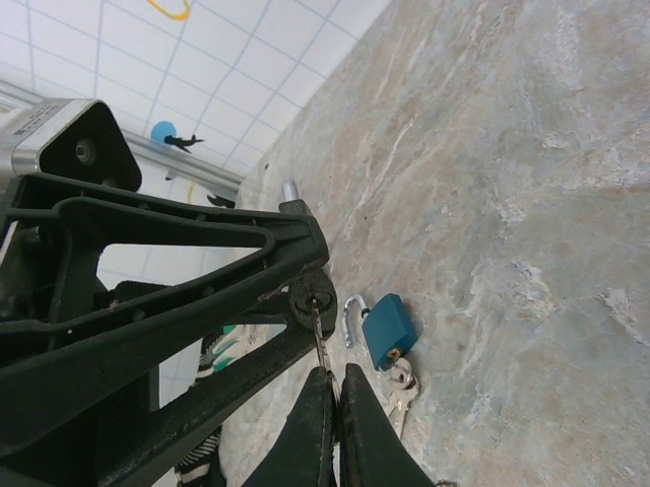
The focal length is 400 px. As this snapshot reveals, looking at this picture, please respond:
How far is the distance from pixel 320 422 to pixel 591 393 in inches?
5.30

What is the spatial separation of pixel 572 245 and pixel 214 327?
0.161 m

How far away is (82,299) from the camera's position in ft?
0.310

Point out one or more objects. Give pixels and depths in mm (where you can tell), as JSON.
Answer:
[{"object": "key", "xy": [321, 343]}, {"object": "blue padlock", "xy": [389, 327], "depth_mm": 245}]

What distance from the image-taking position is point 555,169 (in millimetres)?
195

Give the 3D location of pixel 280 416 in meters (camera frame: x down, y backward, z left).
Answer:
(0.156, -0.357, 0.043)

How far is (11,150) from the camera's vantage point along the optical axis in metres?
0.125

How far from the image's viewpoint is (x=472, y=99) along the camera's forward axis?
0.872ft

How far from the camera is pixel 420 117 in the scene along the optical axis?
0.313m

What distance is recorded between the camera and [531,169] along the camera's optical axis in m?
0.207

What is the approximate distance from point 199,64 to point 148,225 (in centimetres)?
57.1

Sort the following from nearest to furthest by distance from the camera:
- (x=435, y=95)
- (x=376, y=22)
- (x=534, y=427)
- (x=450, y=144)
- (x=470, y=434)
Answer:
(x=534, y=427) → (x=470, y=434) → (x=450, y=144) → (x=435, y=95) → (x=376, y=22)

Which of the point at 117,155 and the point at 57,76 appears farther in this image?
the point at 57,76

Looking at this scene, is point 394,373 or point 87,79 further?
point 87,79

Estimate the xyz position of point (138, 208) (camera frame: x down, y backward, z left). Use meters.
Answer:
(-0.009, -0.105, 0.051)

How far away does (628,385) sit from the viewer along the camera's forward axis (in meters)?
0.143

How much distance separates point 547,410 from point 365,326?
0.125 metres

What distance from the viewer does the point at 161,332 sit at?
0.268 feet
